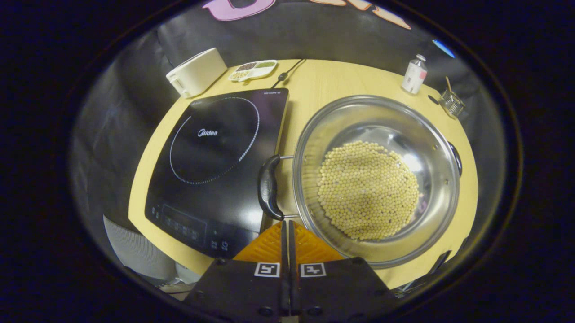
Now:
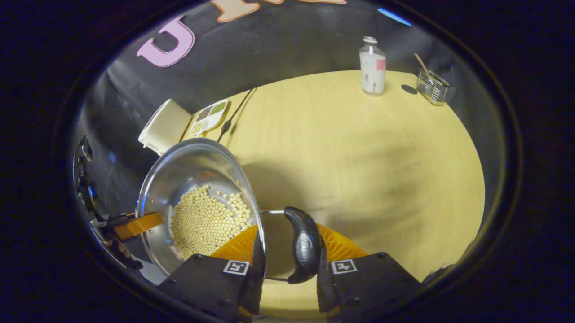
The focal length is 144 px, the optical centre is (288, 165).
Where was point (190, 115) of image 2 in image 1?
[227, 67]
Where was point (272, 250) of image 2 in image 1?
hidden
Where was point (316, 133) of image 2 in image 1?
hidden
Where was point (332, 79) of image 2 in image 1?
[377, 73]
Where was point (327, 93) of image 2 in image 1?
[374, 81]
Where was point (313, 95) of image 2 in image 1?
[363, 79]
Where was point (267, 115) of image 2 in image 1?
[322, 80]
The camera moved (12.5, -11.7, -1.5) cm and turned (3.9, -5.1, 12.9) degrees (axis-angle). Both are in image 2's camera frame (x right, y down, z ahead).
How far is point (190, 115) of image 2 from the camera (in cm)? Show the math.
Match in image 1: (227, 67)
Lens distortion: too large to triangulate
Depth: about 50.1 cm
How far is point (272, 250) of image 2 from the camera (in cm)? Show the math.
Match in image 1: hidden, so can't triangulate
Depth: about 20.4 cm
